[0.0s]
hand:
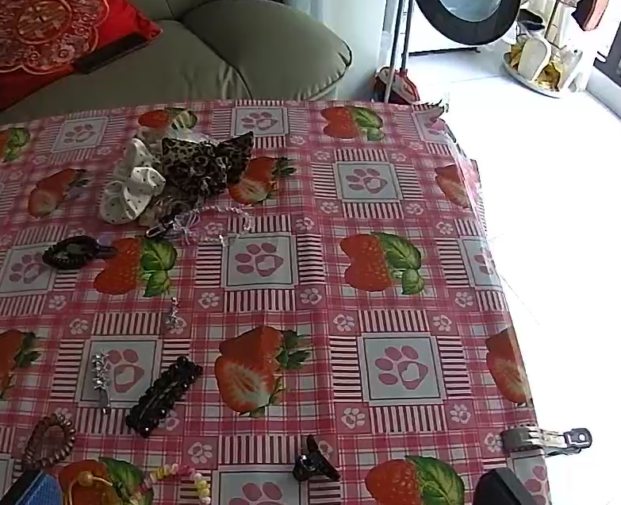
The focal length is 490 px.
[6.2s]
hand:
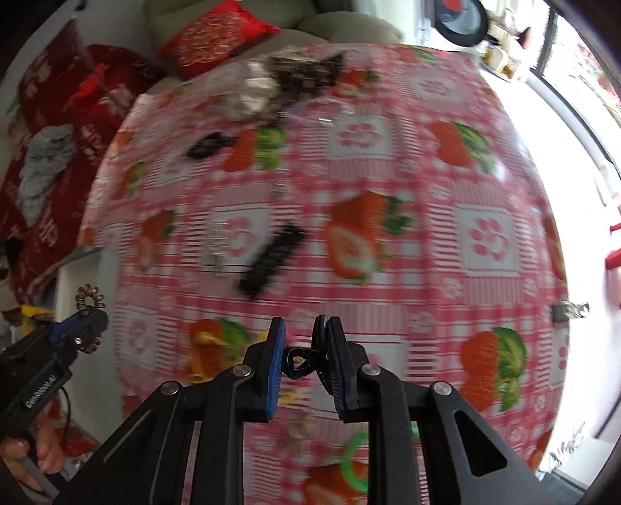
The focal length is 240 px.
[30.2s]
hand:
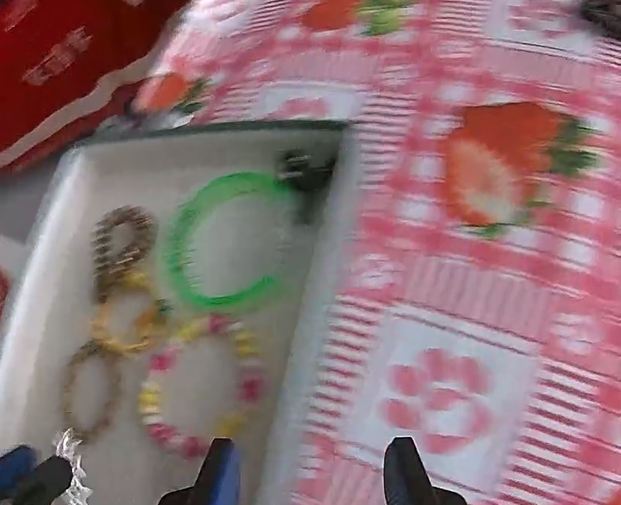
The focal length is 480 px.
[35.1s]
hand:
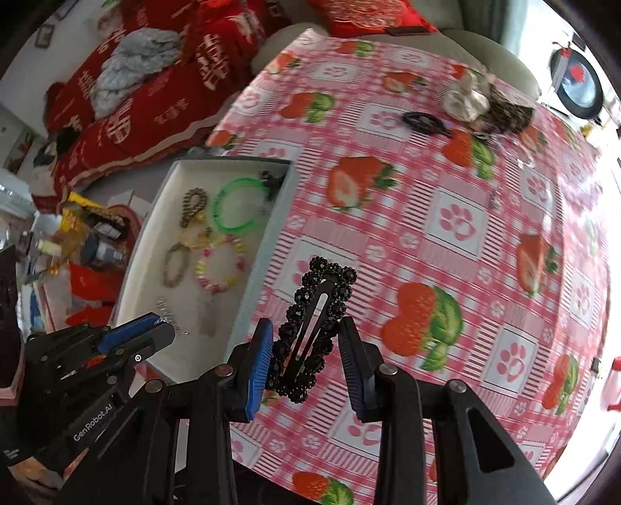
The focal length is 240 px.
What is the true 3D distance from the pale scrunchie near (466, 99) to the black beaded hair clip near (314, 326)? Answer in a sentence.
The direct distance between the pale scrunchie near (466, 99) and the black beaded hair clip near (314, 326) works out to 38 cm.
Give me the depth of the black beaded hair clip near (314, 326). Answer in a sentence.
The range from the camera to the black beaded hair clip near (314, 326) is 12 cm.
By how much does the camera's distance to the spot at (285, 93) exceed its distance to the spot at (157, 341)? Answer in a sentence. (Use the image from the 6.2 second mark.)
Relative to the spot at (157, 341), the spot at (285, 93) is further back by 5 cm.
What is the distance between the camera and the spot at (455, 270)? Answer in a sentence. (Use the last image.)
The spot at (455, 270) appears at a camera distance of 22 cm.
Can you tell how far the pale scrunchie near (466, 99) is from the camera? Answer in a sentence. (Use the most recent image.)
Relative to the camera, the pale scrunchie near (466, 99) sits at a depth of 23 cm.
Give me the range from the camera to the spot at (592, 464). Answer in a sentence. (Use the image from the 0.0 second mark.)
The spot at (592, 464) is at a depth of 97 cm.
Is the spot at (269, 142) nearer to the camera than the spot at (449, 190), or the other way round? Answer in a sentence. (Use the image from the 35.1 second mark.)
Of the spot at (269, 142) and the spot at (449, 190), the one nearer the lens is the spot at (449, 190).
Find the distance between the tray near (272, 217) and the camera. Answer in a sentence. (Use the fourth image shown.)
The camera sees the tray near (272, 217) at a depth of 24 cm.
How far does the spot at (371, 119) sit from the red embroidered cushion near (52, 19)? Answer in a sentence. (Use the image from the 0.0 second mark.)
From the red embroidered cushion near (52, 19) to the spot at (371, 119) it is 81 cm.
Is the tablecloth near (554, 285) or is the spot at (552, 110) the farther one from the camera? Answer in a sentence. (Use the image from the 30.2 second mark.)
Of the tablecloth near (554, 285) and the spot at (552, 110), the one farther from the camera is the spot at (552, 110).
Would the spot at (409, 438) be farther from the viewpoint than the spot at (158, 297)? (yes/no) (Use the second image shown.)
no
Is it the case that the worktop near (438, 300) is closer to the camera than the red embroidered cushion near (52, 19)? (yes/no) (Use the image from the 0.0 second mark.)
yes
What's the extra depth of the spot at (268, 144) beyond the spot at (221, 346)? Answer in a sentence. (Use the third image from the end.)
The additional distance from the camera to the spot at (268, 144), beyond the spot at (221, 346), is 6 cm.
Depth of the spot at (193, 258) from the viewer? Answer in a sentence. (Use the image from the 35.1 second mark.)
From where the picture was taken, the spot at (193, 258) is about 29 cm away.
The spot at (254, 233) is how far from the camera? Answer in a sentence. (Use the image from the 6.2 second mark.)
From the lens, the spot at (254, 233) is about 23 cm away.
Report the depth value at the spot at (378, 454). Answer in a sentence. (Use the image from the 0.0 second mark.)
The distance between the lens and the spot at (378, 454) is 37 cm.
